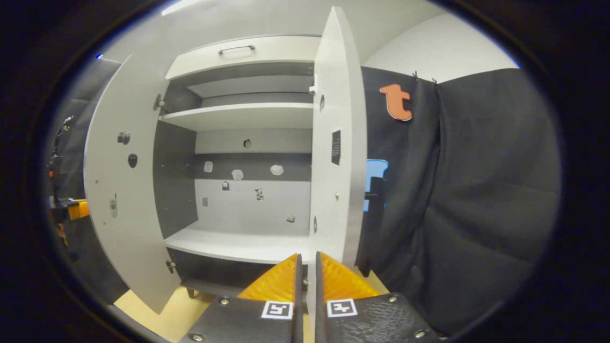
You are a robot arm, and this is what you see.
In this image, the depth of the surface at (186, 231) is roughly 53 cm.
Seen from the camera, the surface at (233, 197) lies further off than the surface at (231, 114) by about 23 cm.
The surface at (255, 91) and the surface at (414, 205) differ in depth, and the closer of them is the surface at (255, 91).
